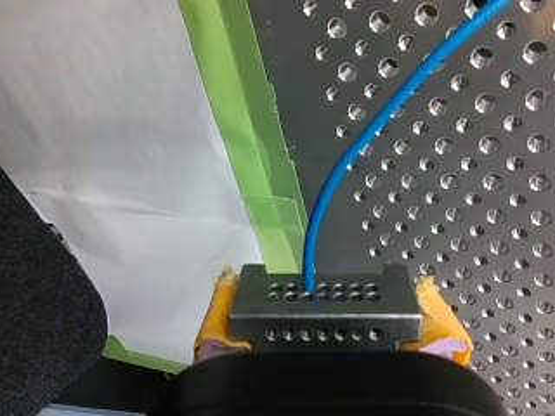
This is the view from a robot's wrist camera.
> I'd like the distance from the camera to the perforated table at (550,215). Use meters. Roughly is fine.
0.24 m from the camera.
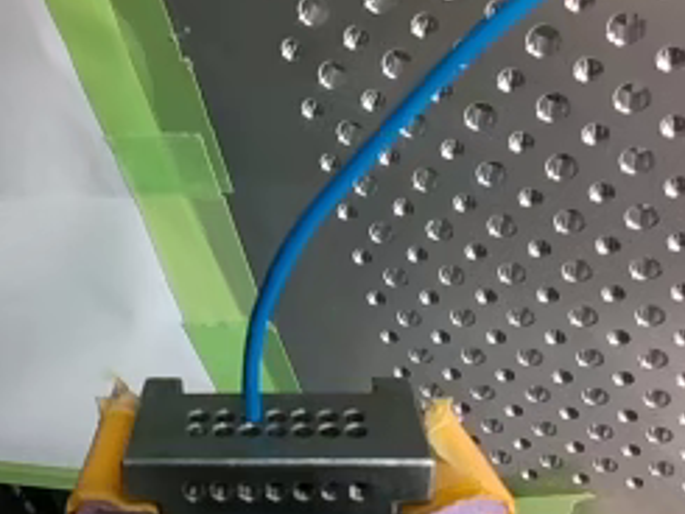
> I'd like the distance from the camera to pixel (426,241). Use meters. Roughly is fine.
0.29 m from the camera.
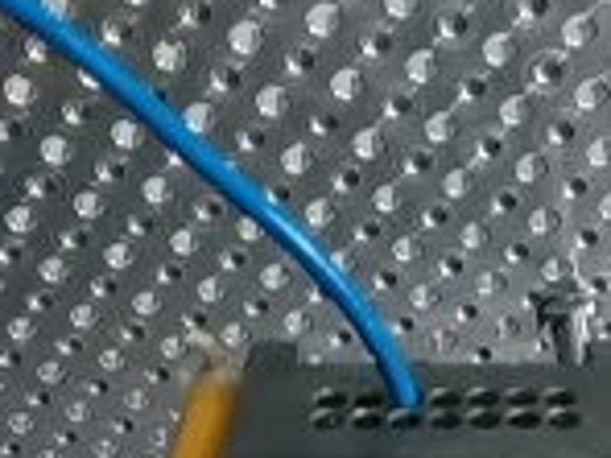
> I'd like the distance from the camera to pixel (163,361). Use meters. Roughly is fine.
0.39 m from the camera.
